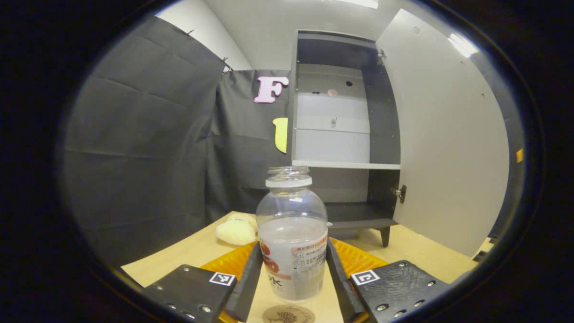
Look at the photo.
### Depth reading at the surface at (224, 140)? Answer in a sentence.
The distance between the lens and the surface at (224, 140) is 121.3 centimetres.

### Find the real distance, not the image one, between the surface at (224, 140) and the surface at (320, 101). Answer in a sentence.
The segment joining the surface at (224, 140) and the surface at (320, 101) has a length of 85.0 centimetres.

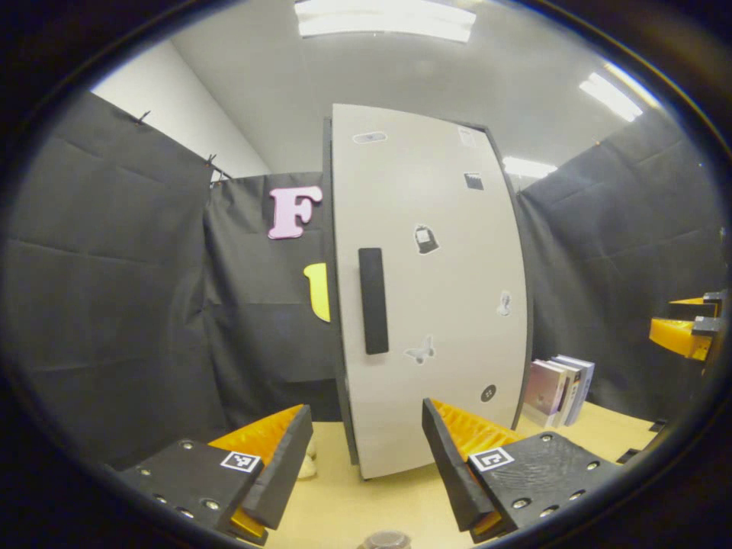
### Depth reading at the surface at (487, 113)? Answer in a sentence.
The distance between the lens and the surface at (487, 113) is 166.3 centimetres.

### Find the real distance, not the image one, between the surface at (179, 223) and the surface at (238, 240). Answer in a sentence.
The segment joining the surface at (179, 223) and the surface at (238, 240) has a length of 37.5 centimetres.

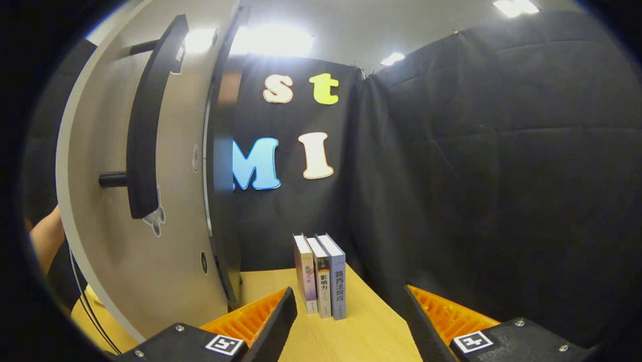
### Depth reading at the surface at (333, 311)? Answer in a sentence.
The distance between the lens and the surface at (333, 311) is 50.6 centimetres.

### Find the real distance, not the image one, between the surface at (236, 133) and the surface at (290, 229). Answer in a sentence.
The segment joining the surface at (236, 133) and the surface at (290, 229) has a length of 61.2 centimetres.

